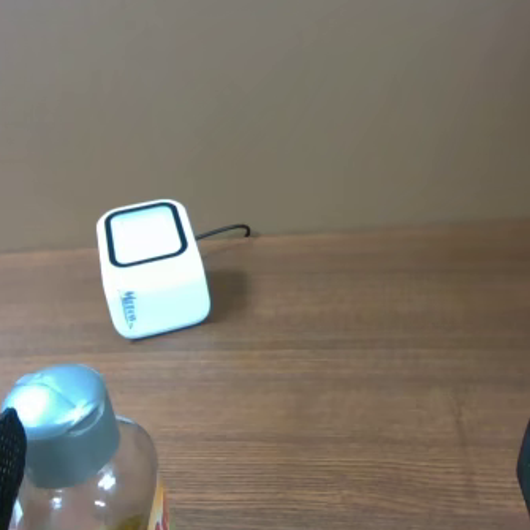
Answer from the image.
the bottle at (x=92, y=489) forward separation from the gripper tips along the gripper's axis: 0.04 metres
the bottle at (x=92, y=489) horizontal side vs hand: Left
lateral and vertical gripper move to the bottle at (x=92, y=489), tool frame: Left by 0.05 metres / down by 0.06 metres
